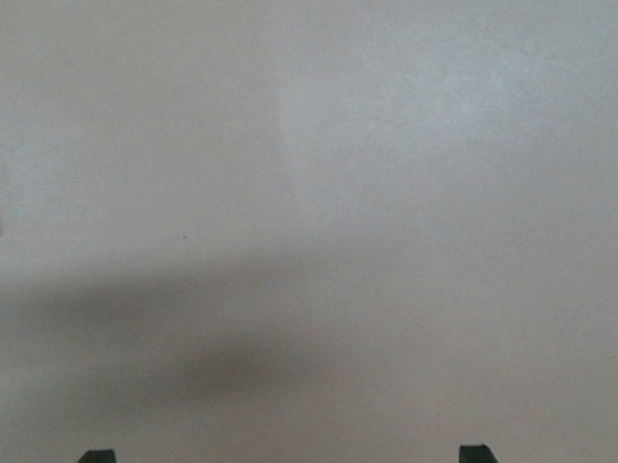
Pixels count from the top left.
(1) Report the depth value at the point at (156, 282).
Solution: approx. 55.7 cm
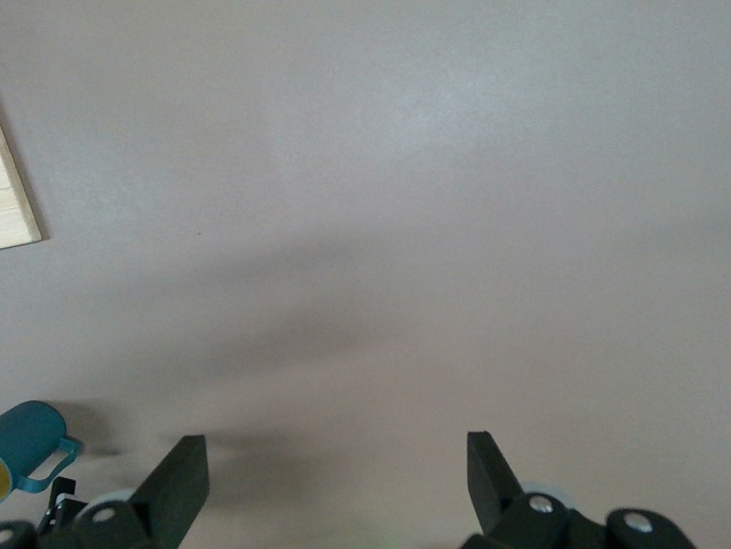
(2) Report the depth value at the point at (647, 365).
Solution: approx. 55.9 cm
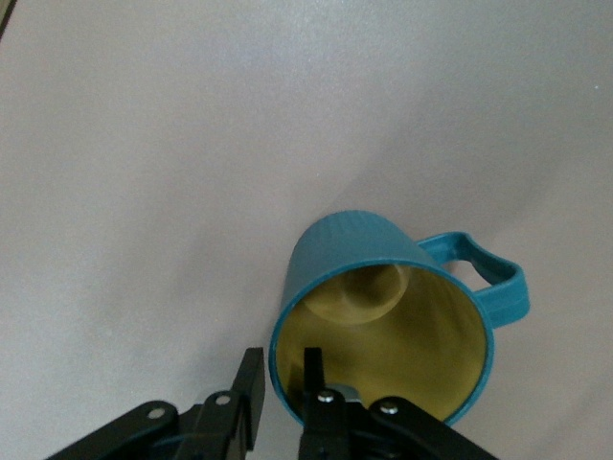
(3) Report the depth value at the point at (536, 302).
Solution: approx. 22.0 cm
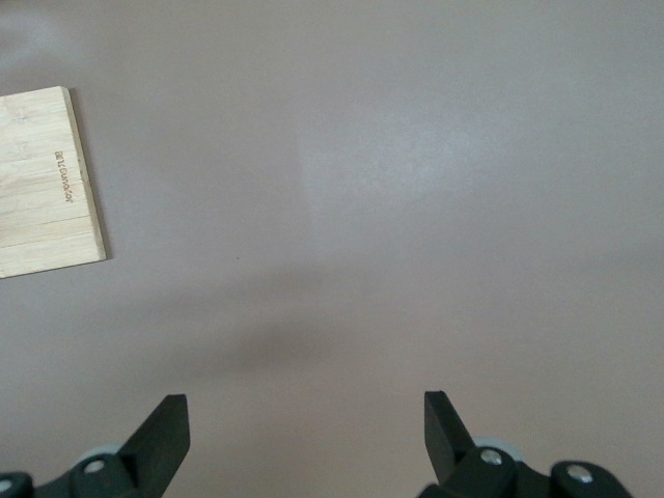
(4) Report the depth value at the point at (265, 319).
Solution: approx. 56.6 cm
